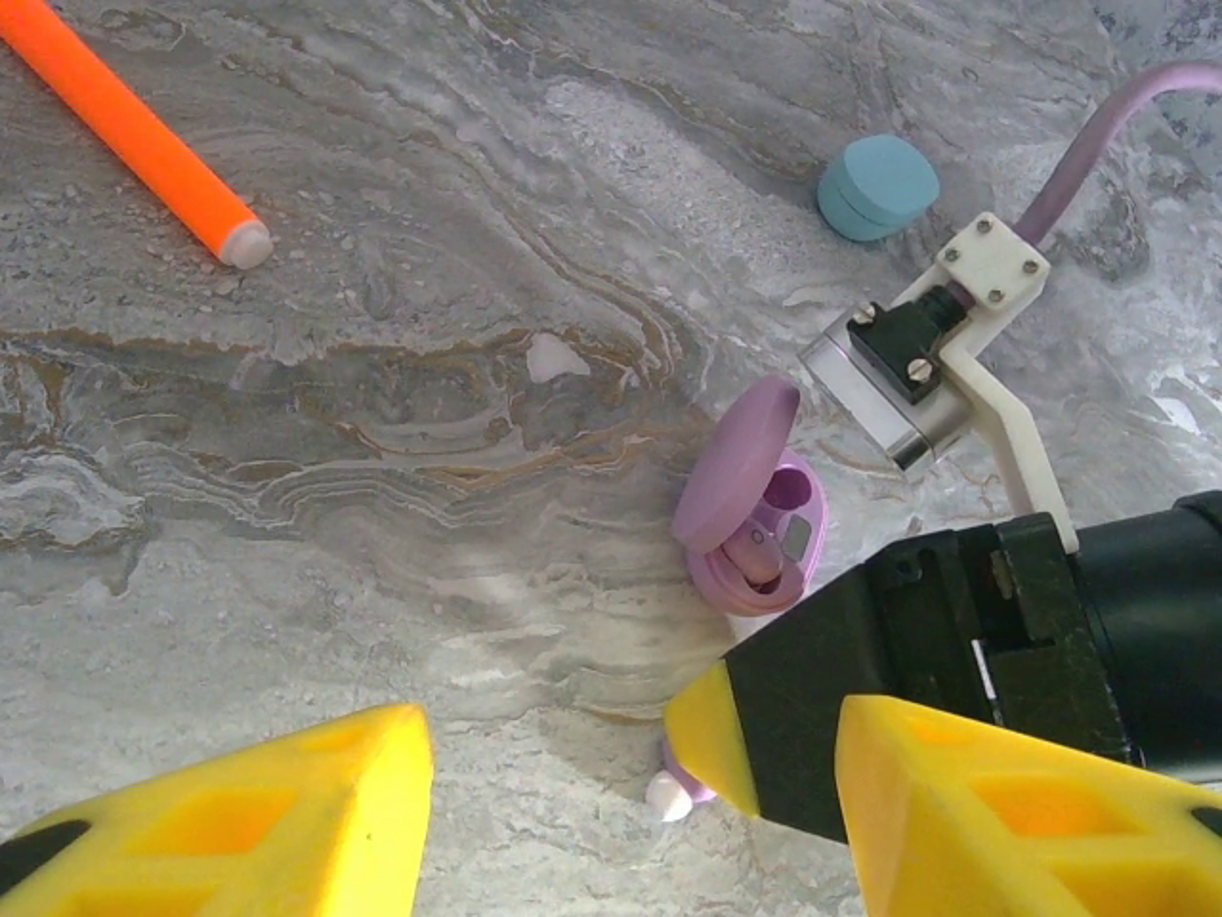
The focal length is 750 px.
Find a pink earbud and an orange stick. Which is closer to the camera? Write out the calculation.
Pink earbud: pixel (753, 549), depth: about 22.1 cm
Orange stick: pixel (48, 46), depth: about 20.0 cm
Compare the depths: 20.0 < 22.1
Answer: orange stick
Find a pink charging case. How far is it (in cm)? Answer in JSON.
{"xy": [749, 476], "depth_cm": 19.5}
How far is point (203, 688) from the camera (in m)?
0.17
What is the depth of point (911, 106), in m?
0.41
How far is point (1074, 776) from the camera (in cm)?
6.9
